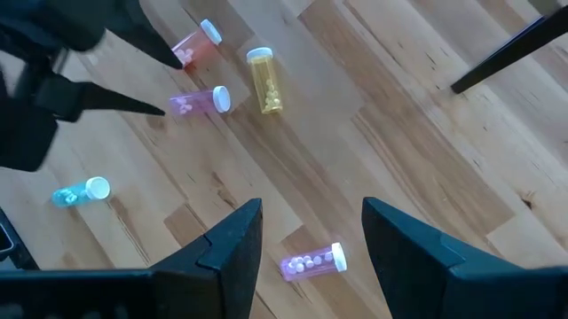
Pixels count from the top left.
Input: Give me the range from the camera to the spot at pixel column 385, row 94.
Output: The camera is 28.9 cm from the spot at pixel column 385, row 94.
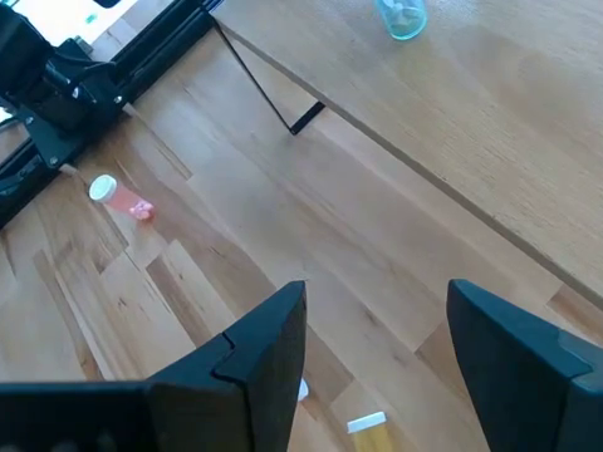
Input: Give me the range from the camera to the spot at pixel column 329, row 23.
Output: The camera is 24.7 cm from the spot at pixel column 329, row 23.
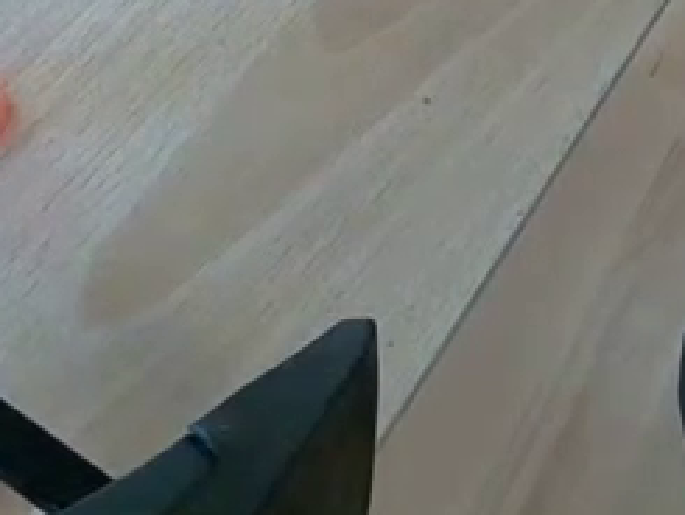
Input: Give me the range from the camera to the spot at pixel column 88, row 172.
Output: The camera is 22.7 cm from the spot at pixel column 88, row 172.
